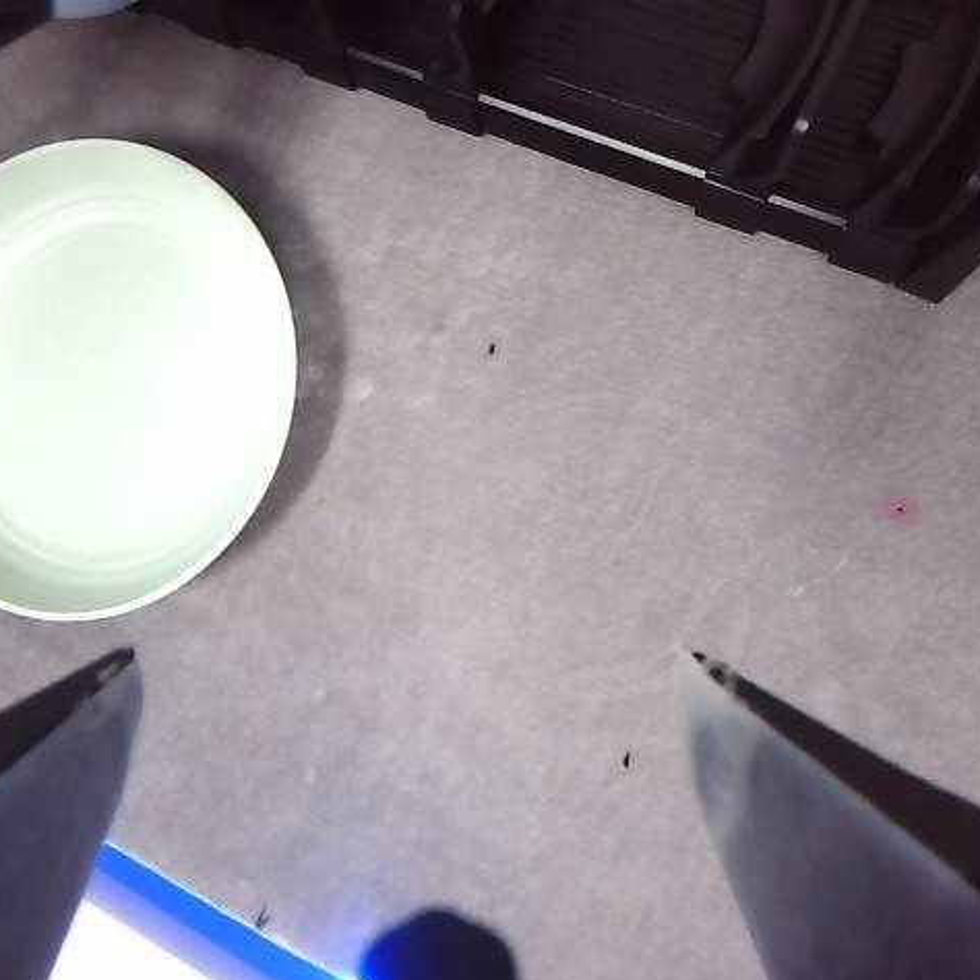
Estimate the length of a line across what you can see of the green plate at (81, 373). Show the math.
Real size ≈ 20.2 cm
Edges: (82, 139), (82, 621)
Size in pixels = 621 - 139 = 482 px
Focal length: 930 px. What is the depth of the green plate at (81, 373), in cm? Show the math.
Distance = focal length * real size / size in pixels = 930 * 20.2 / 482 = 39.0 cm
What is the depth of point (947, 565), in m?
0.326
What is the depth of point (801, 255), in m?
0.343
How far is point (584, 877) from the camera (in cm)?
35.1
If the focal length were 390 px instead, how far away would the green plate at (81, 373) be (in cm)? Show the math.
Distance = focal length * real size / size in pixels = 390 * 20.2 / 482 = 16.3 cm
